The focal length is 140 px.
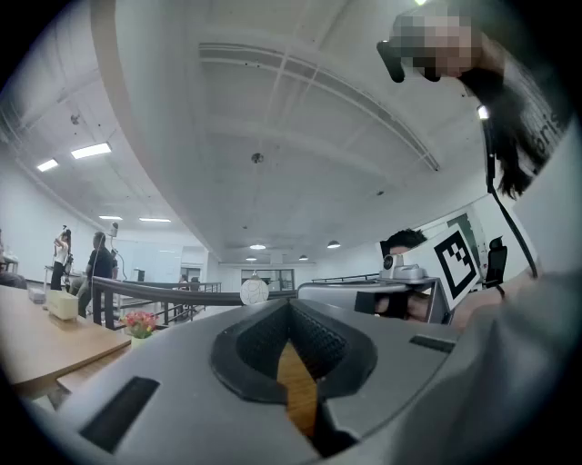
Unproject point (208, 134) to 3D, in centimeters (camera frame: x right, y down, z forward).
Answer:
(-140.7, -173.5, 191.3)

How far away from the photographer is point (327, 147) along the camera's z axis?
2.329m

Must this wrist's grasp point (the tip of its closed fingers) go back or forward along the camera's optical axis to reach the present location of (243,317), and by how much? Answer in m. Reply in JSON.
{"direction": "back", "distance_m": 0.038}

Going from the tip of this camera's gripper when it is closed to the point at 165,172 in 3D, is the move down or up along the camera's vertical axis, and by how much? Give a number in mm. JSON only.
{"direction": "up", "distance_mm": 778}

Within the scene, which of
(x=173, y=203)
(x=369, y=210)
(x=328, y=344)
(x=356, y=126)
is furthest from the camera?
(x=369, y=210)

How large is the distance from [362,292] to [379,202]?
14.439 feet

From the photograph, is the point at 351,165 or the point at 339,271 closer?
the point at 351,165

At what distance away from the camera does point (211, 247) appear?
3.853 metres

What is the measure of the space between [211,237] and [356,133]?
4.173 metres

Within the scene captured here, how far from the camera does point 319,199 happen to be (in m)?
3.513

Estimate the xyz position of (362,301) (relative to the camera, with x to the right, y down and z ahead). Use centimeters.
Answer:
(5.9, 5.5, 9.6)

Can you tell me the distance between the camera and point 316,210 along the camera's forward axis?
12.741 ft

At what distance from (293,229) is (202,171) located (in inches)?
126.01

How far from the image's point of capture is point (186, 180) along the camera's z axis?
5.821 ft

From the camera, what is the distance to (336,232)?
16.064ft

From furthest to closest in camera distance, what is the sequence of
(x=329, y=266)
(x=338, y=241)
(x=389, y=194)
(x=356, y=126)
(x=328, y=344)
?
(x=329, y=266)
(x=338, y=241)
(x=389, y=194)
(x=356, y=126)
(x=328, y=344)

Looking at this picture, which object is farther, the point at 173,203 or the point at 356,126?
the point at 356,126

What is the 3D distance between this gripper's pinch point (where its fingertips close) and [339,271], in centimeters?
666.6

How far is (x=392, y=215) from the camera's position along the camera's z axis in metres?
4.037

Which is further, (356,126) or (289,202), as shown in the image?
(289,202)

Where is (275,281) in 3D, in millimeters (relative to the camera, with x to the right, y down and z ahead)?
(-620, 2418, 6499)

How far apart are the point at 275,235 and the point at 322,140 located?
11.354 ft

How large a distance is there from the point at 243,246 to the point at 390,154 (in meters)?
5.667

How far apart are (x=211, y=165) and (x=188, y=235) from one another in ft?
10.138

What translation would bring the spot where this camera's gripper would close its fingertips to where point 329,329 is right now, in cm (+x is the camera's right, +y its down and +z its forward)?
(1.4, -0.2, -4.7)

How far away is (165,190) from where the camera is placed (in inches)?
52.45

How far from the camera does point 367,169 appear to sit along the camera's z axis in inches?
106.18
